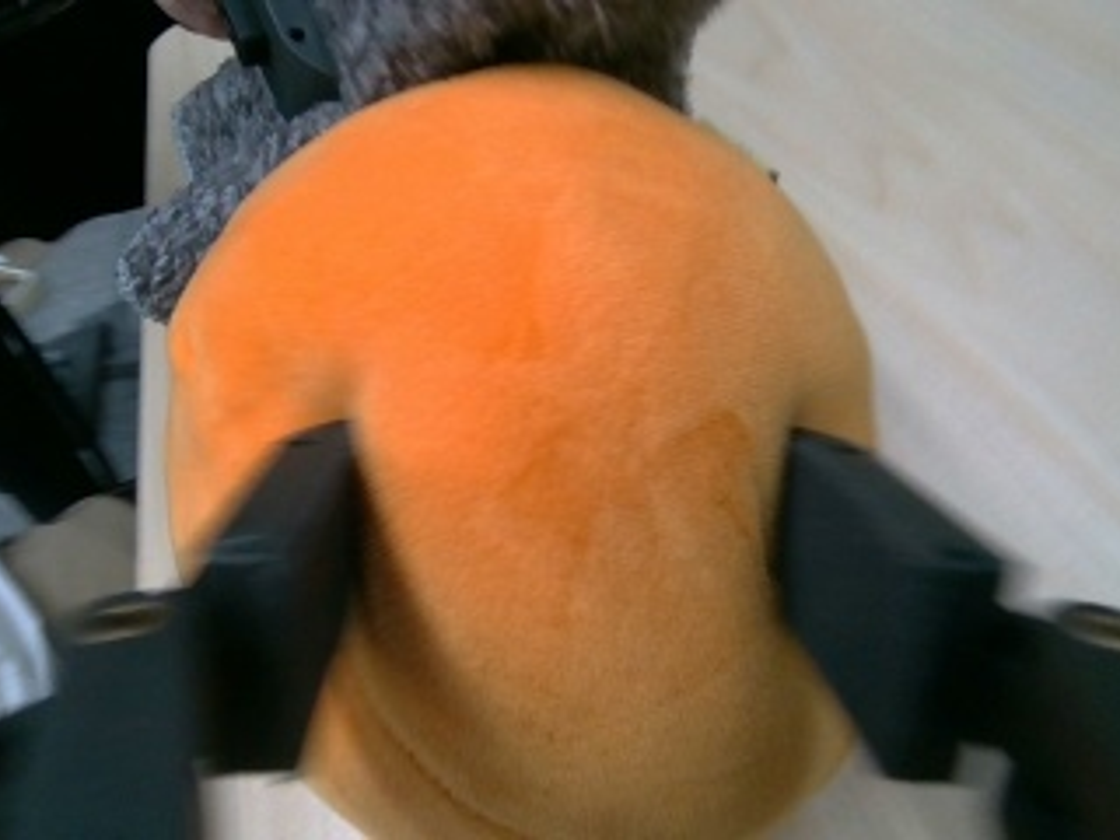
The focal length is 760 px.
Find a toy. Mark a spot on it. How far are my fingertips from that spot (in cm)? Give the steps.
Where the fingertips would meet: pixel (549, 464), depth ≈ 11.2 cm
Toy: pixel (519, 281), depth ≈ 9.9 cm
Forward = object depth - fingertip depth = 9.9 - 11.2 = -1.3 cm
Right of the fingertips ≈ -0.5 cm
Down from the fingertips ≈ -2.4 cm
Total distance = sqrt(forward^2 + right^2 + down^2) = sqrt((-1.3)^2 + (-0.5)^2 + (-2.4)^2) = 2.8 cm
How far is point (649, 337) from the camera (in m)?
0.097
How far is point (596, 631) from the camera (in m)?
0.081
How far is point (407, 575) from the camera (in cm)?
8.3
